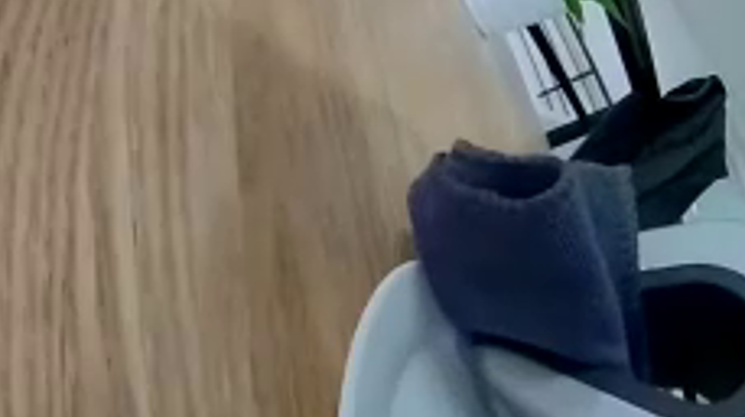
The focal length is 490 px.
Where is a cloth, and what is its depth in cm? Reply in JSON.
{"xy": [525, 249], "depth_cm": 12.2}
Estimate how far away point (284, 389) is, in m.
0.110
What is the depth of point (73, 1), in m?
0.095
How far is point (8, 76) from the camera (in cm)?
7.8
